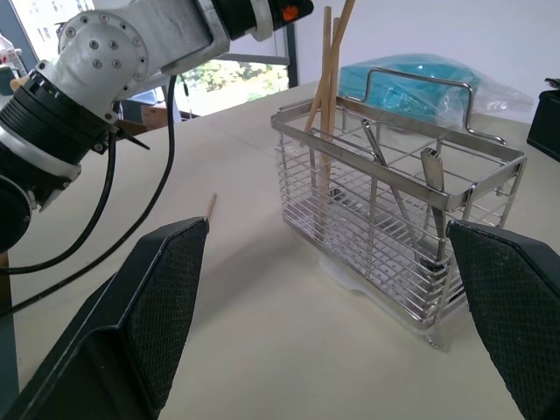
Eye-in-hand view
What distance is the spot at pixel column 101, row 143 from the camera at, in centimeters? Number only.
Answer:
24.9
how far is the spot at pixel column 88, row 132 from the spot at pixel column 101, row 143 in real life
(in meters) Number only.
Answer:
0.016
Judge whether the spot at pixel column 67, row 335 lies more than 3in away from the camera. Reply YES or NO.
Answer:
NO
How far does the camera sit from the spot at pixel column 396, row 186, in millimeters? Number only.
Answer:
218
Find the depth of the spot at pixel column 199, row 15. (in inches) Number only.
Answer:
9.2
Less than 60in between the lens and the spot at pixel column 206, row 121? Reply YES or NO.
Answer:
YES
